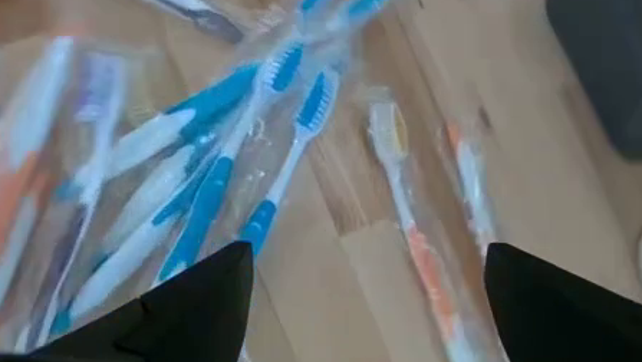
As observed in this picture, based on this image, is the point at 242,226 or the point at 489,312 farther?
the point at 489,312

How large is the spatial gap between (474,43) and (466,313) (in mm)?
149

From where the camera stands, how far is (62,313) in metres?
0.189

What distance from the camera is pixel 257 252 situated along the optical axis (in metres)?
0.208

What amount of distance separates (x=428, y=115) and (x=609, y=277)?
0.140 meters

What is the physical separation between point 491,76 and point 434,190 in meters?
0.075

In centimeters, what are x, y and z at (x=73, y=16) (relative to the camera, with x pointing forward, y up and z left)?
(22.6, 8.0, 12.0)

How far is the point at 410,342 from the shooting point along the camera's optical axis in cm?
23.6

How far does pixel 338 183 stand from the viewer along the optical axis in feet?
0.786

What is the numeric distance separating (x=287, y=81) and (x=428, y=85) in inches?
3.44

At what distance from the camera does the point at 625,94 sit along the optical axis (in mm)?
244

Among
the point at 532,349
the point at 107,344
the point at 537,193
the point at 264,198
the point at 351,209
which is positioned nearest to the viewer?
the point at 107,344

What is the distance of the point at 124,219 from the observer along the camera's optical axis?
20.5cm

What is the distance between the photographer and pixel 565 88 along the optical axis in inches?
10.64

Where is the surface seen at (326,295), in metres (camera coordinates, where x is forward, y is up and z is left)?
(0.232, -0.057, -0.003)

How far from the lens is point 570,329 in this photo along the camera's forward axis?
0.243ft

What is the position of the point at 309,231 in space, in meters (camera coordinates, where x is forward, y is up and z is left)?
(0.234, -0.026, 0.006)

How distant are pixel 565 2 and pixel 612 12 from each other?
34mm

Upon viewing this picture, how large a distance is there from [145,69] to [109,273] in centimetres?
9.9

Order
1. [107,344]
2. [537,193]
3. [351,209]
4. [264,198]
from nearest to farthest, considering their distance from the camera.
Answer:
[107,344]
[264,198]
[351,209]
[537,193]

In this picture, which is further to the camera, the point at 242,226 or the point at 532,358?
the point at 242,226

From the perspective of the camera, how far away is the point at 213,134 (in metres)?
0.215

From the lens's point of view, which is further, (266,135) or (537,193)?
(537,193)
